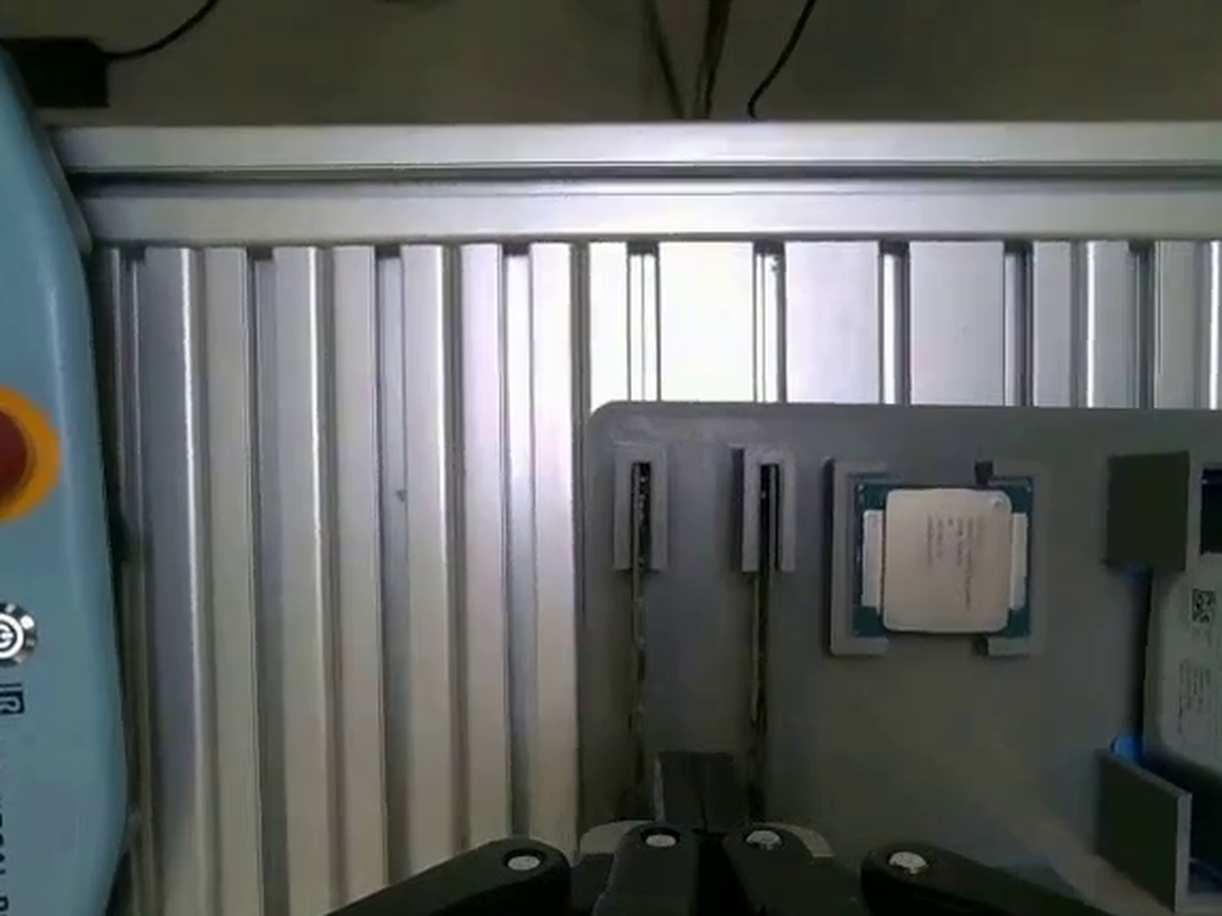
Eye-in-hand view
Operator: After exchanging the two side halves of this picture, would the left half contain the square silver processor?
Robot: Yes.
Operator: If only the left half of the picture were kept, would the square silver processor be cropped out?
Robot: Yes.
